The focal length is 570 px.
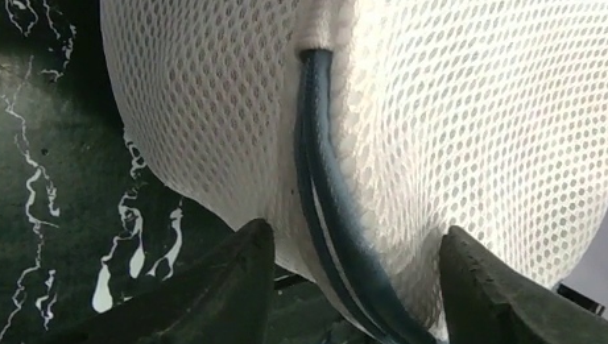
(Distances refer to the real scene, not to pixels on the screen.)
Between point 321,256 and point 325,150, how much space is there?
2.6 centimetres

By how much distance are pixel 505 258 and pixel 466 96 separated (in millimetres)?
53

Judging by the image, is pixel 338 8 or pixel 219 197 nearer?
pixel 338 8

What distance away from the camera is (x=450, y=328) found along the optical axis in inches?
5.10

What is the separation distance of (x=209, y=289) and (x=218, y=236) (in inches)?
7.55

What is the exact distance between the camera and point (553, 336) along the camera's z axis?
75 millimetres

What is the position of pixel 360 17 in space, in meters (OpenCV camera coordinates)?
(0.012, -0.031, 0.115)

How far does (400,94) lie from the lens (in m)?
0.129

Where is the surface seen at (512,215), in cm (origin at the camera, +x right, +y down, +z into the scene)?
(6.3, 1.3, 16.7)

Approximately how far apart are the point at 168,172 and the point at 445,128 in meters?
0.085

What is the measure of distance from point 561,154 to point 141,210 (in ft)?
0.569

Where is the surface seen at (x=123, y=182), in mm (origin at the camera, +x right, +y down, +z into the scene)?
(-74, 4, 244)

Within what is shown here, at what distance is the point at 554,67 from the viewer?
16.5cm

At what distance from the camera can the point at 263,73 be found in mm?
133

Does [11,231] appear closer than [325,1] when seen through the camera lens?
No

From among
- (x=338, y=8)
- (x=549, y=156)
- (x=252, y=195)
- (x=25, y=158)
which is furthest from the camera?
(x=25, y=158)

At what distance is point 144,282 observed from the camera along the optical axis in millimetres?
272

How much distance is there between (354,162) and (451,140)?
0.126 ft

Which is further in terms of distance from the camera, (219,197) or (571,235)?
(571,235)

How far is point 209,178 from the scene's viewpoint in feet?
0.532

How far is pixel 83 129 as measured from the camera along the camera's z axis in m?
0.224

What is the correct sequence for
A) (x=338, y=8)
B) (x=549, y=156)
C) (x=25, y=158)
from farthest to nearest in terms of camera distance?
(x=25, y=158)
(x=549, y=156)
(x=338, y=8)

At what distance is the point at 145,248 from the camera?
0.869 feet
